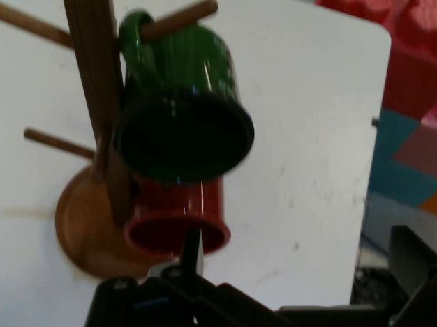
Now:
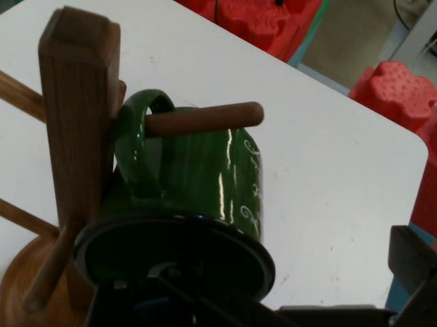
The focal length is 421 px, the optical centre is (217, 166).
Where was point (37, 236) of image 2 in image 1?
[72, 179]
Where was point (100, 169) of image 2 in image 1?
[117, 77]
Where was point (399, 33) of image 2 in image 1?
out of view
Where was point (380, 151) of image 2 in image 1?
[348, 46]
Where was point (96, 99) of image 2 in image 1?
[104, 16]
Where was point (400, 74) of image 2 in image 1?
out of view
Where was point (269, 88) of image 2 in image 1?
[237, 13]
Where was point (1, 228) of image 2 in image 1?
[41, 179]
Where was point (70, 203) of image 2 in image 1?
[100, 114]
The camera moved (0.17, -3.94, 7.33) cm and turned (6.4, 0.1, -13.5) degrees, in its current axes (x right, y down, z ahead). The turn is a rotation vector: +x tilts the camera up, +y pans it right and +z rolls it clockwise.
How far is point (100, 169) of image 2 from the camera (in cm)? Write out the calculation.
In image 1: (117, 77)
Lens distortion: small
Without the rotation = (117, 77) rotated by (-6.4, -0.1, 13.5) degrees = (136, 104)
Disparity in y = 104 - 169 = -65 px
Pixels from centre = 104 - 166 = -62 px
Depth = (focal length × move down - pixels from centre × move ahead) / disparity = (421 × (-3.94) - (-62) × 7.33) / (-65) = (-1658.74 - (-454.46)) / (-65) = -1204.28 / (-65) = 18.5 cm
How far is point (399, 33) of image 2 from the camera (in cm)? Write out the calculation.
In image 1: out of view, so can't triangulate
Estimated depth ≈ 179.1 cm
